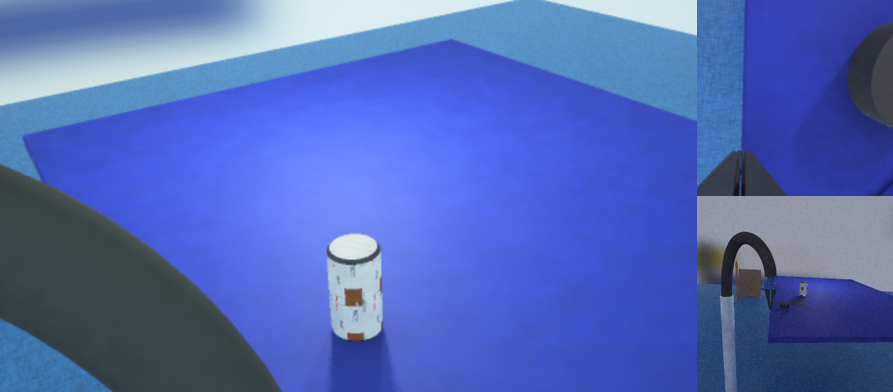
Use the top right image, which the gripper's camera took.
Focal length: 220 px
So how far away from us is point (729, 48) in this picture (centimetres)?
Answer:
I'd estimate 100.1 centimetres.
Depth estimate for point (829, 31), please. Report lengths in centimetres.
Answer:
The camera is 13.6 centimetres from point (829, 31).
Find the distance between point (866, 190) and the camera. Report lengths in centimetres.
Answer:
Estimated at 16.2 centimetres.
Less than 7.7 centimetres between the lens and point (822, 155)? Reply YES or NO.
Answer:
NO
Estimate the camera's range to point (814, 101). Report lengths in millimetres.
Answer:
142 millimetres or so.
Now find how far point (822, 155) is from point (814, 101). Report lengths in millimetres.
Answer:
I get 38 millimetres.
